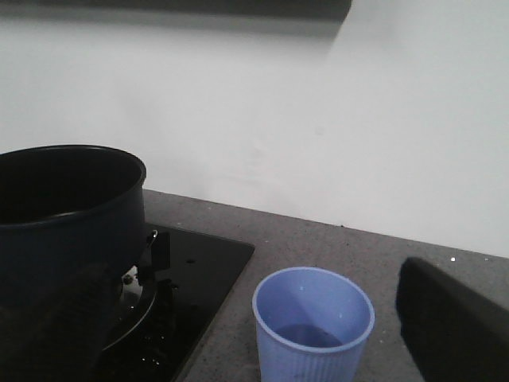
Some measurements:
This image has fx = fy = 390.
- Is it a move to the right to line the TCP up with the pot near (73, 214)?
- no
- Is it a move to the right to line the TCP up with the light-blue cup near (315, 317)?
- yes
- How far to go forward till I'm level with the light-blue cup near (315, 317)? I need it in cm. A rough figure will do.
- The light-blue cup near (315, 317): 16 cm.
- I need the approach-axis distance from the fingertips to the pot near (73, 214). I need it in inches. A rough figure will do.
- Estimated 7 in.
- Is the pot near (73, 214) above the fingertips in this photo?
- Yes.
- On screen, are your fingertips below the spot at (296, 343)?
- No.
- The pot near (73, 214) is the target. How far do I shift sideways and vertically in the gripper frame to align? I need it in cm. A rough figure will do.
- Shift 13 cm to the left and 5 cm down.
